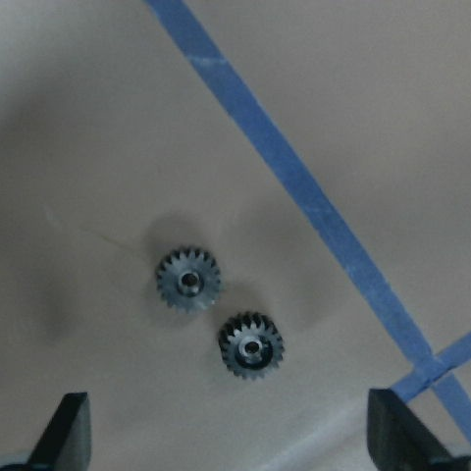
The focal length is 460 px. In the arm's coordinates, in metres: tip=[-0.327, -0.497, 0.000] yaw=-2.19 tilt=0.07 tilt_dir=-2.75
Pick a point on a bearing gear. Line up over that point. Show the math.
Bearing gear: pixel (249, 339)
Going straight down, the gripper lands at: (222, 390)
Gap right in the image ≈ 0.008 m
Gap up in the image ≈ 0.023 m
Image right, in the arm's axes = (cos(yaw), sin(yaw)) = (cos(-2.19), sin(-2.19)) = (-0.580, -0.814)
Image up, in the arm's axes = (-sin(yaw), cos(yaw)) = (0.814, -0.580)
Move = gap right * image right + gap up * image up = 0.008 * (-0.580, -0.814) + 0.023 * (0.814, -0.580) = (0.014, -0.020) m
Goal = tip + move = (-0.327, -0.497) + (0.014, -0.020) = (-0.313, -0.517) m
Distance to move = sqrt(0.014^2 + (-0.020)^2) = 0.024 m
Lined up before the move (within 0.02 m)? 0.024 >= 0.02, so no
